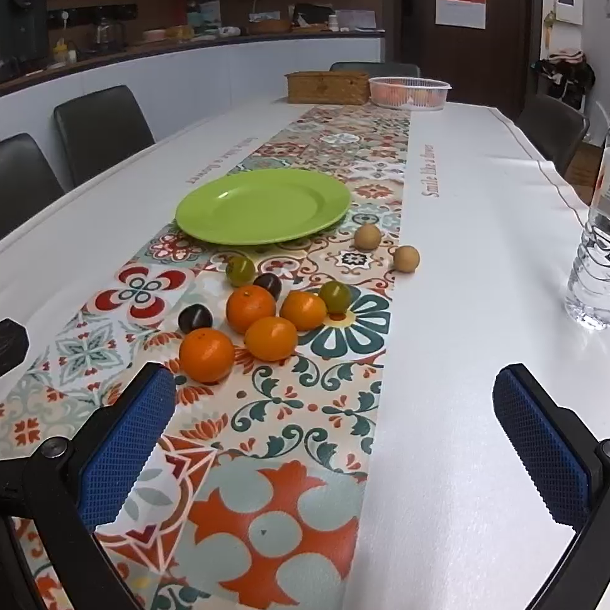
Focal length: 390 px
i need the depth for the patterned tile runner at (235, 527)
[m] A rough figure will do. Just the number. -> 0.16
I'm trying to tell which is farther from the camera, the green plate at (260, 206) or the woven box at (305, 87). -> woven box
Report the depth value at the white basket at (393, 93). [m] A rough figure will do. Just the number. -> 1.10
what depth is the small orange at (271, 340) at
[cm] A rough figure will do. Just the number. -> 27
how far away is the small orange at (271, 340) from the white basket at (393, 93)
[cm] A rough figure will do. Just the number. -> 101
